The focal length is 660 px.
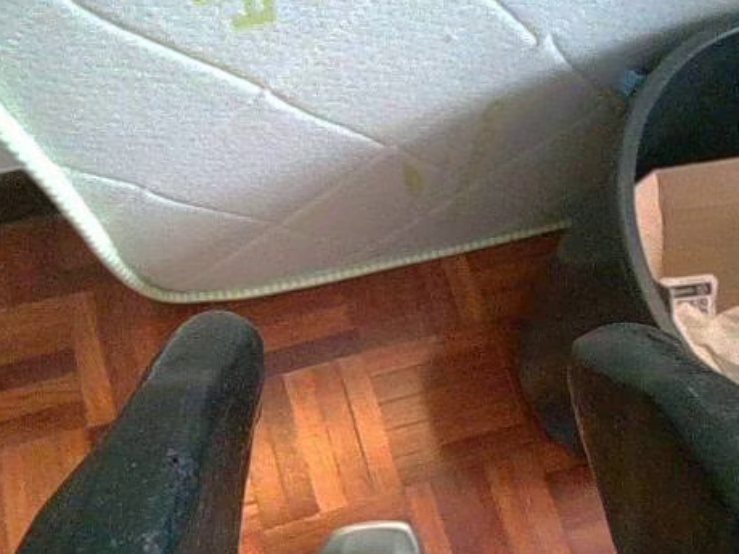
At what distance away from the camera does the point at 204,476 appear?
0.064m

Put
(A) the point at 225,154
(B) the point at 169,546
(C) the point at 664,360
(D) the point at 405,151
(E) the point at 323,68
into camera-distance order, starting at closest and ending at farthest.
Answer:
(B) the point at 169,546, (C) the point at 664,360, (E) the point at 323,68, (A) the point at 225,154, (D) the point at 405,151

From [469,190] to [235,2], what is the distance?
286 mm

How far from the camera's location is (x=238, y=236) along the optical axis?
0.492 metres

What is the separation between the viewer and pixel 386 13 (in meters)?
0.312

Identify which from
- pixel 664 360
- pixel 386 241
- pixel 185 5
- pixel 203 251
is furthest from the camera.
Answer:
pixel 386 241

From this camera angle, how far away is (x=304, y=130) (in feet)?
1.251

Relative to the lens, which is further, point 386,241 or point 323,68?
point 386,241

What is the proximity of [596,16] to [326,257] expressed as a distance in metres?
0.304

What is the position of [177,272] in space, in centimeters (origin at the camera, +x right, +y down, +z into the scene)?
(-15.8, -0.4, 53.0)

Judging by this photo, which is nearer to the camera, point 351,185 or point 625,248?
point 625,248

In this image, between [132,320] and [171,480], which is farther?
[132,320]

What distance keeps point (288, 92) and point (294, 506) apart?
1.191 ft

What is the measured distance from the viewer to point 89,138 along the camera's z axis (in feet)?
1.104

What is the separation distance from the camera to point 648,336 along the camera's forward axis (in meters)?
0.092

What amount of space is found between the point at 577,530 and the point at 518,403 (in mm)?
125

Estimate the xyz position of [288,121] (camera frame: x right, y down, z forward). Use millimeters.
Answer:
(-46, -88, 369)

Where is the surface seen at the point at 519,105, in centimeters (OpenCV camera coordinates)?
(9.6, -11.0, 41.9)

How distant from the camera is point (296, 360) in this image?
59.3cm

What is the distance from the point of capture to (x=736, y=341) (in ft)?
1.507

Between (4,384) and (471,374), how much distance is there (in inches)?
16.65

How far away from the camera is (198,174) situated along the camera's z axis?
15.54 inches

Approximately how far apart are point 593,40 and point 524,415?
34.9 cm
